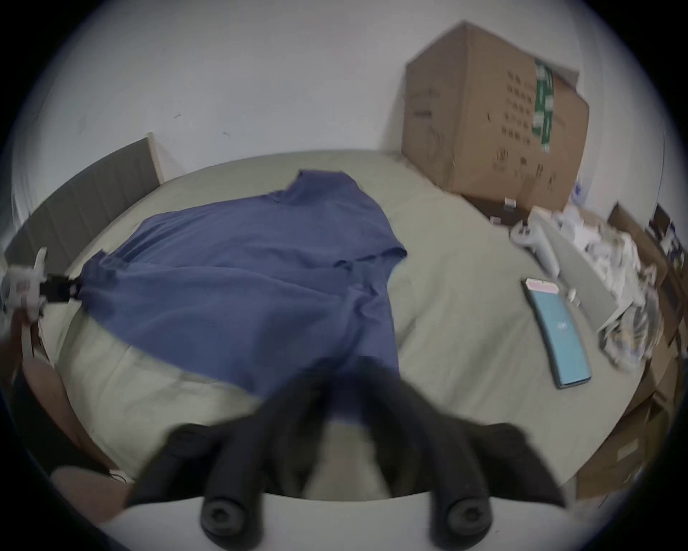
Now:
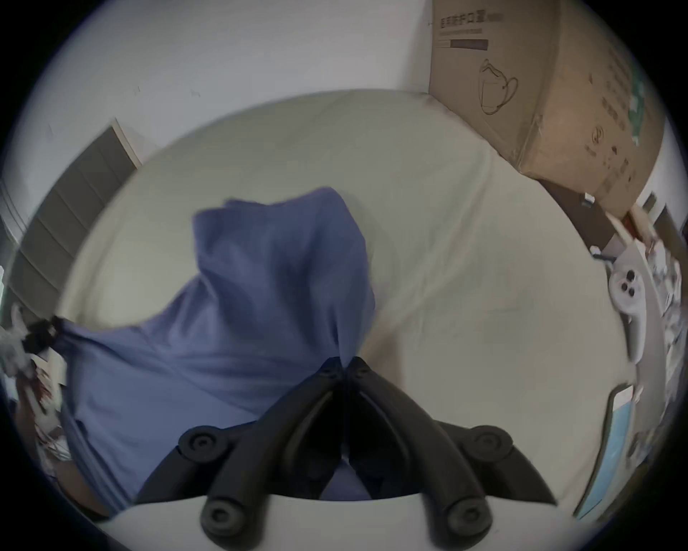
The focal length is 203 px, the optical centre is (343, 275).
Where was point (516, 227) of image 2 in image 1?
[426, 207]
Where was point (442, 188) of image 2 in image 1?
[387, 195]
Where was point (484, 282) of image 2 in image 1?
[400, 220]
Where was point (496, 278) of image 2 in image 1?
[408, 219]
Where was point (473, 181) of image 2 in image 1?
[406, 193]
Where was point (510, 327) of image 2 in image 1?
[413, 232]
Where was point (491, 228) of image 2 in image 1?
[409, 207]
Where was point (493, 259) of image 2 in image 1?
[408, 215]
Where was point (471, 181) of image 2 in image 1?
[405, 193]
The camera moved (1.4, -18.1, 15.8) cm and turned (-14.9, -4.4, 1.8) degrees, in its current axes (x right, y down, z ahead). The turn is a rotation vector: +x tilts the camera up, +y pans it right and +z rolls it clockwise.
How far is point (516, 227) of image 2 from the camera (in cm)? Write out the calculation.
Same point in image 1: (426, 207)
Lens distortion: too large to triangulate
Depth ≈ 15.0 cm
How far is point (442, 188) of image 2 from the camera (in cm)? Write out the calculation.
Same point in image 1: (387, 195)
Lens distortion: too large to triangulate
Depth ≈ 18.1 cm
